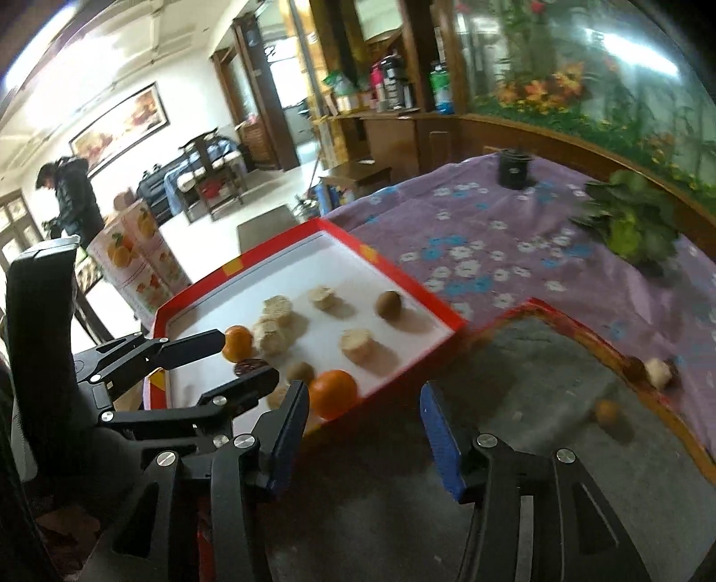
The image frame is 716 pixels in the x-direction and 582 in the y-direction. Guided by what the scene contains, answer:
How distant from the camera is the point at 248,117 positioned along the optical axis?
3.047 metres

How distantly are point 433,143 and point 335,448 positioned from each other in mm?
1506

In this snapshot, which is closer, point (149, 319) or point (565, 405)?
point (565, 405)

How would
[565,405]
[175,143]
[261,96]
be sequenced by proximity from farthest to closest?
1. [175,143]
2. [261,96]
3. [565,405]

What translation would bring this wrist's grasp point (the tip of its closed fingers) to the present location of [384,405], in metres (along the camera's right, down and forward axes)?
(0.015, 0.022, 0.051)

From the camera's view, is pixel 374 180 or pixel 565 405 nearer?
pixel 565 405

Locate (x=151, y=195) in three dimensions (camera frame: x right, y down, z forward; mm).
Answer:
(-3207, -1876, 2995)

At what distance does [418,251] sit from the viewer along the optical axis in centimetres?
30.8

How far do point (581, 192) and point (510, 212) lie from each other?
215 millimetres

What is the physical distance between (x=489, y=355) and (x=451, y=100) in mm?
1430

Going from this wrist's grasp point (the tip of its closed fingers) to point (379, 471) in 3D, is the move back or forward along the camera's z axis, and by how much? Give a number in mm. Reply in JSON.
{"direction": "forward", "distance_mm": 27}

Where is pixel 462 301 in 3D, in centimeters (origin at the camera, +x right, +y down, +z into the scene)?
(9.5, -1.6, 24.6)

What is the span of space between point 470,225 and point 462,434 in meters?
0.313

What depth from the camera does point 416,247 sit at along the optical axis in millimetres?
315

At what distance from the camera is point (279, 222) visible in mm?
1036

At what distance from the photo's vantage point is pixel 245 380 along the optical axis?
138 mm

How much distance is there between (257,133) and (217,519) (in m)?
4.248

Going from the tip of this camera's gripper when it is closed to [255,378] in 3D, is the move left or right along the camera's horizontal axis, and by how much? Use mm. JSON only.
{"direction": "left", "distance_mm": 60}

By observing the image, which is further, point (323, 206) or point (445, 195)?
point (323, 206)

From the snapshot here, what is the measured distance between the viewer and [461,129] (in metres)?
1.085

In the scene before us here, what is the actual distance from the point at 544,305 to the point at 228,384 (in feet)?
0.835

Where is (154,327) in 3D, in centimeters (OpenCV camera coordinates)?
(-25.0, 1.2, 26.5)

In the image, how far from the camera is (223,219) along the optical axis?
2.498 m

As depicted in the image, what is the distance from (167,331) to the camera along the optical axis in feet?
0.961

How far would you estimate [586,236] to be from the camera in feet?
0.895

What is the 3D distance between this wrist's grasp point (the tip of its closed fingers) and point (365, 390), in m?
0.070

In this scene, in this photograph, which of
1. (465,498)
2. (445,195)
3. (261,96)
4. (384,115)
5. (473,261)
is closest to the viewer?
(465,498)
